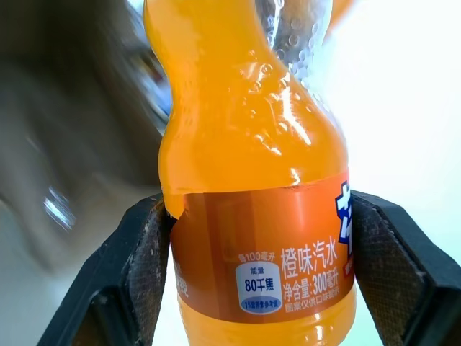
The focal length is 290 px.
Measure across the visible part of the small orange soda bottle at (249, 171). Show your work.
Actual size: about 5.3 cm
Edges: (161, 180), (346, 162)
Size in pixels = sqrt((346 - 161)^2 + (180 - 162)^2) = 186 px
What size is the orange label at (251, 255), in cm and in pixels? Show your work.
Actual size: about 5.1 cm
Edges: (175, 266), (351, 241)
Size in pixels = sqrt((351 - 175)^2 + (266 - 241)^2) = 178 px
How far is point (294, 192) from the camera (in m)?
0.07
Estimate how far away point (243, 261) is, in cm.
6.9
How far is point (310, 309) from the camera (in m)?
0.07
